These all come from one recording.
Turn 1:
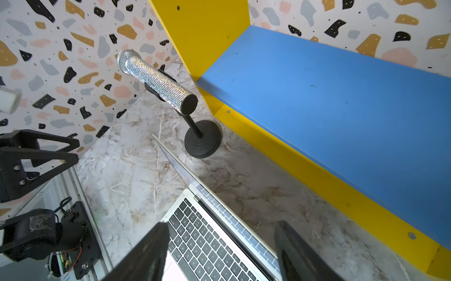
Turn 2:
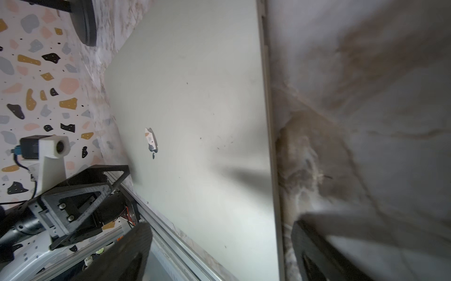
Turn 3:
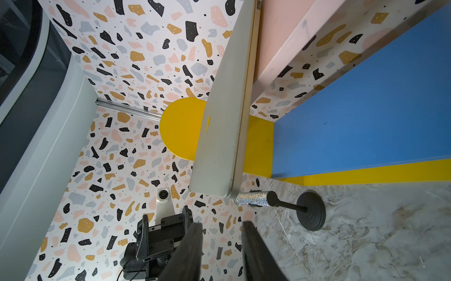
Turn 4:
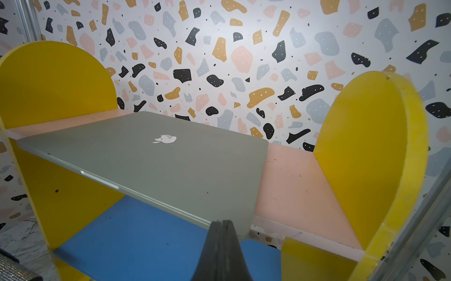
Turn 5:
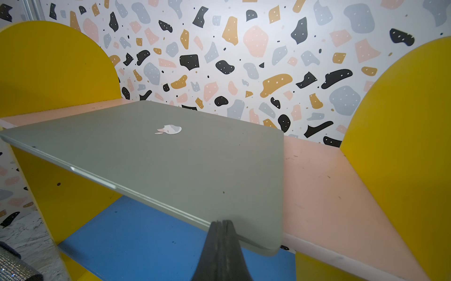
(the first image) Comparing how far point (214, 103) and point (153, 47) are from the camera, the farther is point (153, 47).
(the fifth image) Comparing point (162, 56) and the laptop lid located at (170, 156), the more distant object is point (162, 56).
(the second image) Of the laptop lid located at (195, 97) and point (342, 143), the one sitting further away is the laptop lid located at (195, 97).
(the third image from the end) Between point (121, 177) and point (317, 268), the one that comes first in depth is point (317, 268).
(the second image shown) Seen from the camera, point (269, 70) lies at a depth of 8.4 cm.
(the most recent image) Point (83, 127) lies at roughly 20.5 cm from the camera.
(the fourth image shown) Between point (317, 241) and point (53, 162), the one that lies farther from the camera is point (53, 162).
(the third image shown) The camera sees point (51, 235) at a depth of 67.0 cm.
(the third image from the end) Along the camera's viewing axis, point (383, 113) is 26.5 cm out.
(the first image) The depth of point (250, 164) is 40.0 cm.
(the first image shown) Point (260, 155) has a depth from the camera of 40.1 cm.
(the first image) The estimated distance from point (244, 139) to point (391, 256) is 33.4 cm.
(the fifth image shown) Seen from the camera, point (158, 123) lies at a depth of 23.8 cm.
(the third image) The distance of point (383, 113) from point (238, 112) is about 30.1 cm.
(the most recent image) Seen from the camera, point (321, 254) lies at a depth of 10.8 cm.
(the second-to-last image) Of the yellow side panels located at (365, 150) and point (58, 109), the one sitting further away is point (58, 109).
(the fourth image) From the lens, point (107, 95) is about 38.2 cm away.
